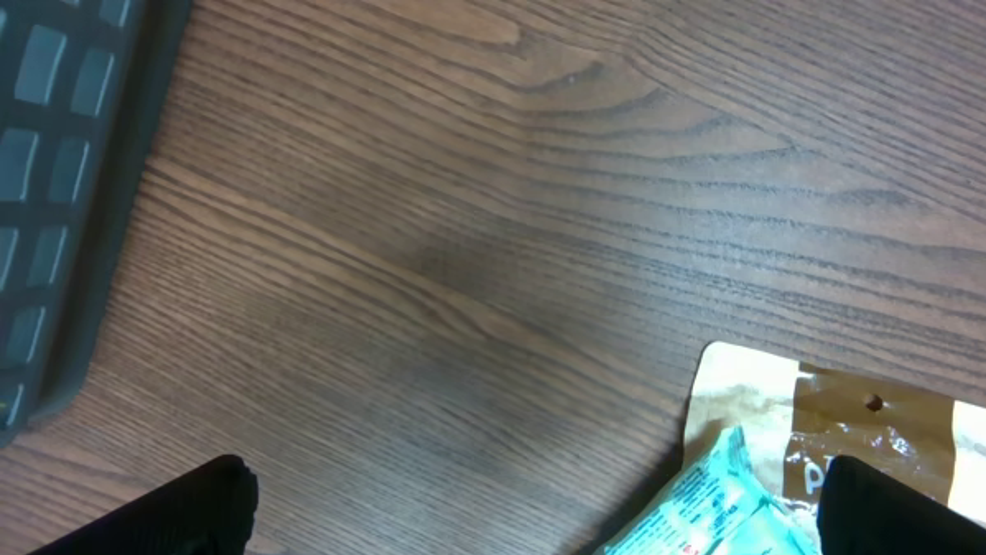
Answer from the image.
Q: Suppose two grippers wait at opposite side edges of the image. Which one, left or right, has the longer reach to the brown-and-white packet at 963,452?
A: left
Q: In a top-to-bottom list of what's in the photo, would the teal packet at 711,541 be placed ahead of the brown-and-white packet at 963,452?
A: no
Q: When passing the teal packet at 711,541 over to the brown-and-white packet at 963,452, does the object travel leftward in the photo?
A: no
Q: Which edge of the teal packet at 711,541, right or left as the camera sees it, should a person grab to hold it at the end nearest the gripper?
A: left
